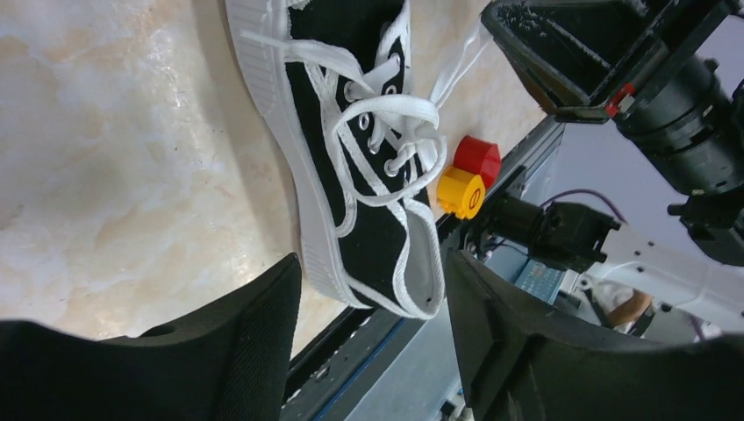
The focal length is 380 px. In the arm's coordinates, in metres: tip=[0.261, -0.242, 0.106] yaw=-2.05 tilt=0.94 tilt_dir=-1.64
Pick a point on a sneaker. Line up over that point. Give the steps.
Sneaker: at (321, 48)
Spot straight below the gripper: (239, 189)
Gap right in the picture ≈ 0.019 m
Gap up in the picture ≈ 0.072 m
Picture right, in the arm's axes = (cos(yaw), sin(yaw)) = (cos(-2.05), sin(-2.05)) = (-0.461, -0.887)
Picture up, in the arm's axes = (-sin(yaw), cos(yaw)) = (0.887, -0.461)
Move = gap right × picture right + gap up × picture up = 0.019 × (-0.461, -0.887) + 0.072 × (0.887, -0.461) = (0.055, -0.050) m
New position = tip + move = (0.261, -0.242) + (0.055, -0.050) = (0.316, -0.292) m
Length of the move = √(0.055² + (-0.050)²) = 0.074 m
Already lined up (within 0.02 m)? 0.074 ≥ 0.02, so no
